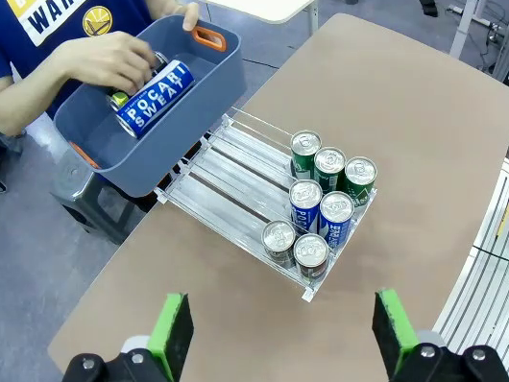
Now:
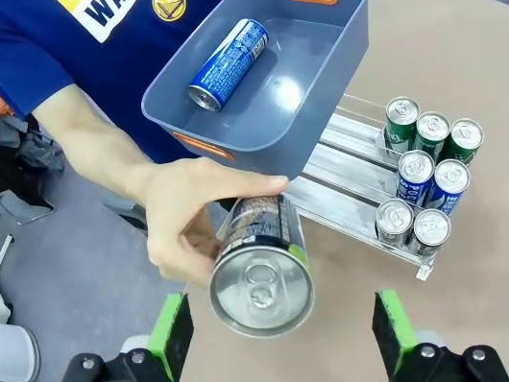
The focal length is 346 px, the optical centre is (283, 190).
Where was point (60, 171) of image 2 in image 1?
[17, 153]
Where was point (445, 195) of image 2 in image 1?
[327, 223]
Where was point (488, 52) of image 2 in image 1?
[418, 99]
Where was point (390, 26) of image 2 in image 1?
[329, 65]
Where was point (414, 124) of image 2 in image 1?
[313, 156]
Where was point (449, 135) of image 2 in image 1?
[343, 170]
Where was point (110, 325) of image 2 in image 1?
[41, 312]
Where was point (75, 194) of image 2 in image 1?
[28, 179]
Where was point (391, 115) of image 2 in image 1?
[294, 146]
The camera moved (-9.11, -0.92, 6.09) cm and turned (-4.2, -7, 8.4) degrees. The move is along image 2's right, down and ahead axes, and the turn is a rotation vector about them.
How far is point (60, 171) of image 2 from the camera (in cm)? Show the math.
Match in image 1: (17, 153)
Lens distortion: too large to triangulate
Depth by eye: about 210.3 cm
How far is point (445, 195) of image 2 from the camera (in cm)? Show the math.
Match in image 1: (327, 223)
Lens distortion: too large to triangulate
Depth by eye: about 44.8 cm
